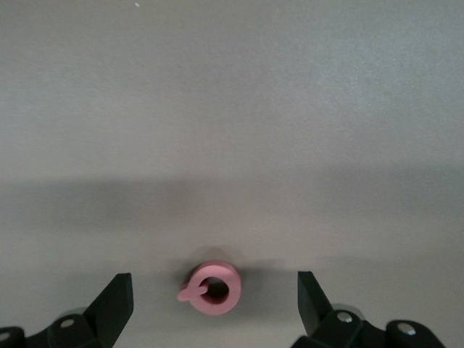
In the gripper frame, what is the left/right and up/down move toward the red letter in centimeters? 0.7cm to the right and 1.8cm down should do it.
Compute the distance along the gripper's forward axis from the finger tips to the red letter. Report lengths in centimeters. About 0.7cm, forward only.
